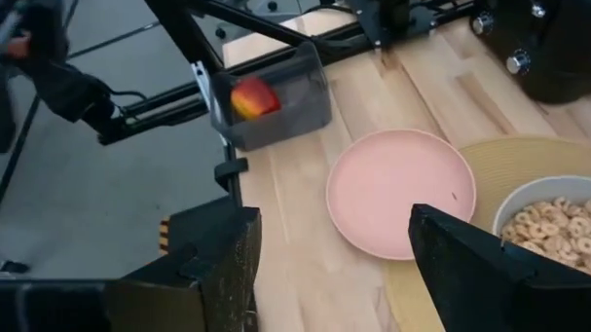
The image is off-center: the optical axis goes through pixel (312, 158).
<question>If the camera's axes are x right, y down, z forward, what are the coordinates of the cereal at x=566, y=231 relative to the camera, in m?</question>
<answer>0.274, 0.077, 0.333</answer>
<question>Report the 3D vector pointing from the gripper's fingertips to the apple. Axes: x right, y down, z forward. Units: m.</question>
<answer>-0.100, -0.121, 0.414</answer>
